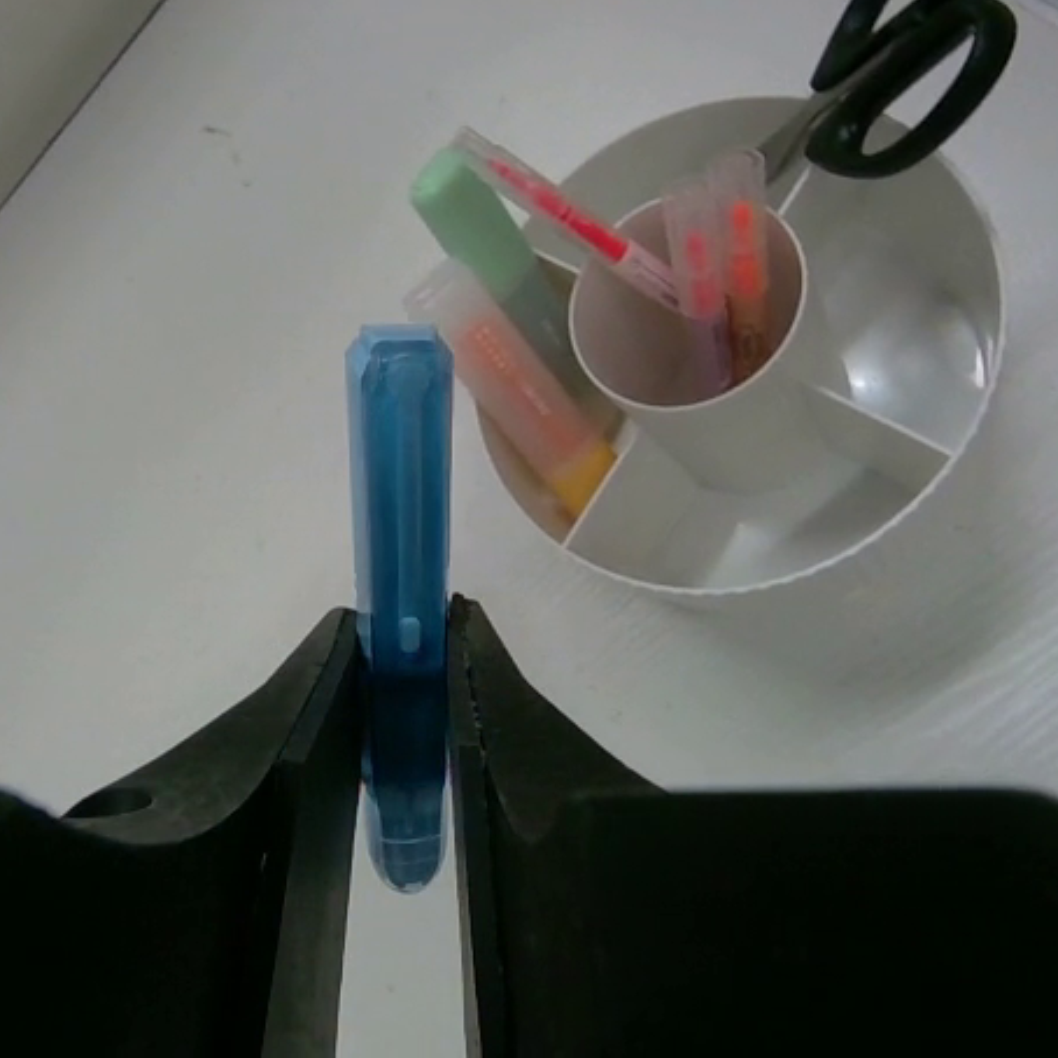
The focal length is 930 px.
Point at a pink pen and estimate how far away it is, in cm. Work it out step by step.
Location: (639, 266)
Opposite edges: (457, 138), (674, 292)
Apparent size = √((674 − 457)² + (292 − 138)²) = 266 px
Real size ≈ 7.2 cm
Depth = focal length × real size / apparent size = 930 × 7.2 / 266 = 25.2 cm
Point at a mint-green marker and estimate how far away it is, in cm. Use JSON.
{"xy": [464, 213], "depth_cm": 26.1}
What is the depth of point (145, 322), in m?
0.517
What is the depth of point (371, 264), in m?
0.446
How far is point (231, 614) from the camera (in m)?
0.442
